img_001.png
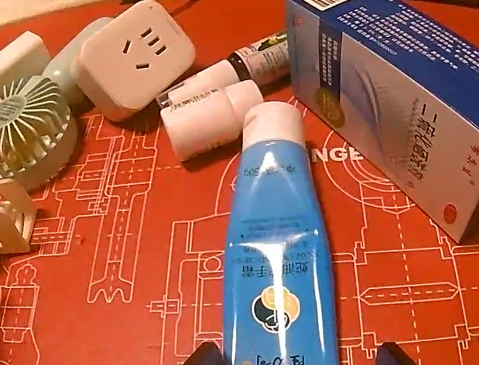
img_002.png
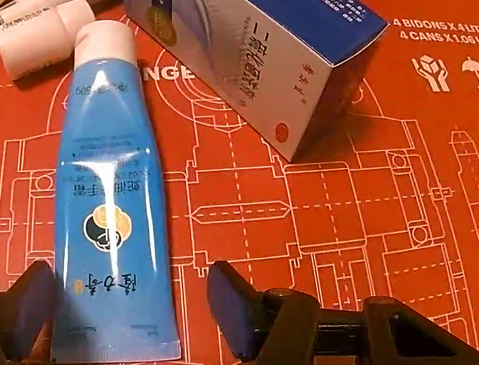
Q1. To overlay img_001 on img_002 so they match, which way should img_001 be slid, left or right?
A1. Left.

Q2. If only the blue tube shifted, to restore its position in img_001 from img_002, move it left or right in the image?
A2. Right.

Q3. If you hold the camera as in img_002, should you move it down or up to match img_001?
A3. Up.

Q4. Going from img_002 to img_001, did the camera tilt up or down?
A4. Up.

